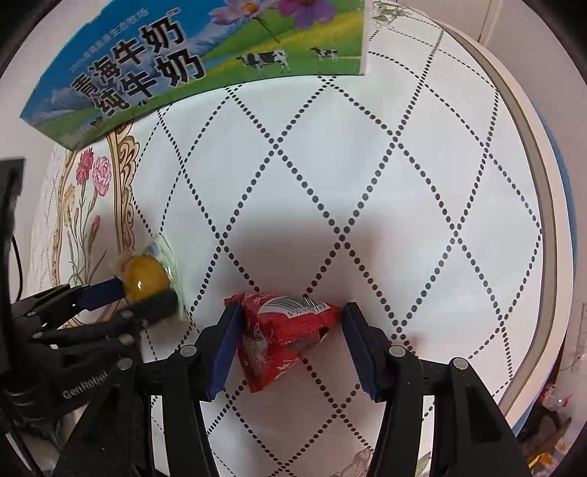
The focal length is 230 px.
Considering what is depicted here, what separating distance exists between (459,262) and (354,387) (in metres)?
0.086

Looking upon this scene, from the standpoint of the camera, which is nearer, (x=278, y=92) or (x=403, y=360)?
(x=403, y=360)

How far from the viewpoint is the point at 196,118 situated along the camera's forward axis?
0.134m

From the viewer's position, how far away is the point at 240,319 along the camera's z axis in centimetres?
10.5

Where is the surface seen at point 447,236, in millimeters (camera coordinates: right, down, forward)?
(79, -6, 96)

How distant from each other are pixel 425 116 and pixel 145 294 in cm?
21.0

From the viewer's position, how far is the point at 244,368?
0.351 feet

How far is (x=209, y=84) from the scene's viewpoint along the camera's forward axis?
5.21 inches

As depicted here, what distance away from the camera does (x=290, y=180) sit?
114 mm

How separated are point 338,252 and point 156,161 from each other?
14.7cm

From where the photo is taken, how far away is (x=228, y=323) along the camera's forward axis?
0.307ft

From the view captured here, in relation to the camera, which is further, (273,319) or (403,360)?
(273,319)

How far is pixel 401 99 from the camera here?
0.355 ft

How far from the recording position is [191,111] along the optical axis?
137 mm

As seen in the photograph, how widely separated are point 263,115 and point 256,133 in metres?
0.015

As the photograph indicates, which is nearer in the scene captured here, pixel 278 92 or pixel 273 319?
pixel 273 319

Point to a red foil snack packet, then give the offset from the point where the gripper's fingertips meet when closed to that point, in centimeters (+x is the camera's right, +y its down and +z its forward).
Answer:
(278,337), offset (-0.7, 0.1, -3.8)

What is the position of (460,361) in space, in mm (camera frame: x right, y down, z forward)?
(64, 43, 60)
